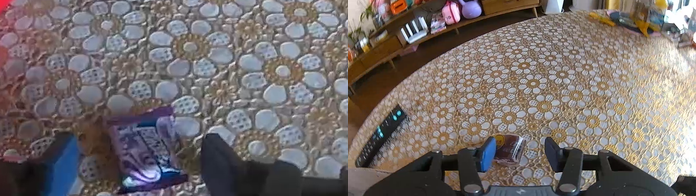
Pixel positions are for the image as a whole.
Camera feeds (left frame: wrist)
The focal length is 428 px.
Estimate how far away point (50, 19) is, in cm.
24.4
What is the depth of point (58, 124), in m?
0.190
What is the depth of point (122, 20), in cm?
23.6
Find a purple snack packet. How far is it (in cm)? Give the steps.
Pixel: (148, 155)
Edge pixels: (116, 158), (178, 144)
Apparent size = sqrt((178 - 116)**2 + (158 - 144)**2) = 64 px
Actual size ~ 2.5 cm
Depth = focal length * actual size / apparent size = 428 * 2.5 / 64 = 16.7 cm
